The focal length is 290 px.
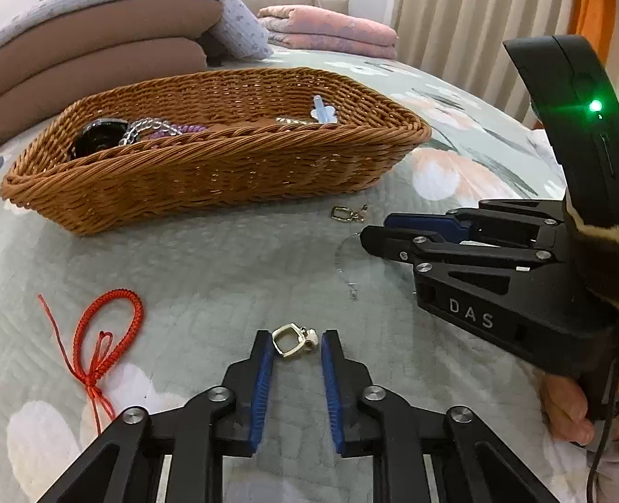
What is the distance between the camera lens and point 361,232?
0.605ft

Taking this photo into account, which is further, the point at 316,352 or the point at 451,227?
the point at 451,227

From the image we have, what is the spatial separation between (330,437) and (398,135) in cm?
16.3

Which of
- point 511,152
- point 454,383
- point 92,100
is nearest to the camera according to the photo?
point 454,383

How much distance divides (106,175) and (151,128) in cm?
9.1

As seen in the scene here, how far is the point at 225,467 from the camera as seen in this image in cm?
8.3

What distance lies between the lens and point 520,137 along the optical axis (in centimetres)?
57.4

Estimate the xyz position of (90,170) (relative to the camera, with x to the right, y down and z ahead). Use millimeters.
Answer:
(-100, -39, 99)

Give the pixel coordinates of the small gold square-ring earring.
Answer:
(293, 340)

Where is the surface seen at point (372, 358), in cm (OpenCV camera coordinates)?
(2.9, 4.9, 12.3)

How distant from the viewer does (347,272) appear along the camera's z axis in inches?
6.23

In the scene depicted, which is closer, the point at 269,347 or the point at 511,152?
the point at 269,347

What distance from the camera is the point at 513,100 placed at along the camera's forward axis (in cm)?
114.8

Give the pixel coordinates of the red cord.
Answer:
(107, 323)

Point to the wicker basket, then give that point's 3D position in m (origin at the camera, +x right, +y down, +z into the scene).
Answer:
[213,171], at (-0.052, -0.044, 0.147)

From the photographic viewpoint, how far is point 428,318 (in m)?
0.142

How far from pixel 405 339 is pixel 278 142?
11.5cm

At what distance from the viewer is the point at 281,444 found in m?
0.093

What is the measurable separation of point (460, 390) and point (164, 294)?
0.514ft

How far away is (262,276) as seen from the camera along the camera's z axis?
14.8cm
